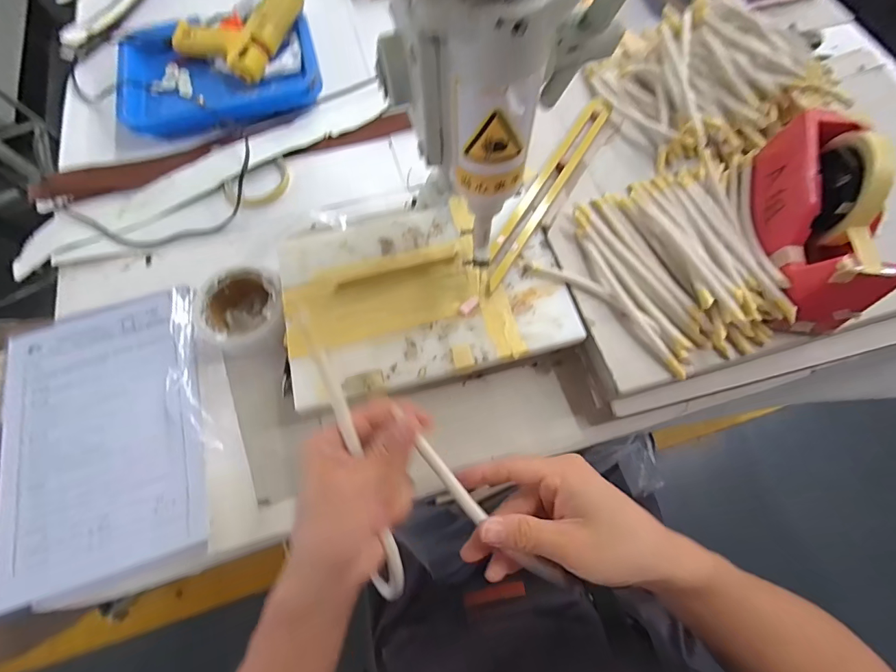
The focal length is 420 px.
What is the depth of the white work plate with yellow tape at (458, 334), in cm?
45.0
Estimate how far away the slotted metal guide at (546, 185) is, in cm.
49.6
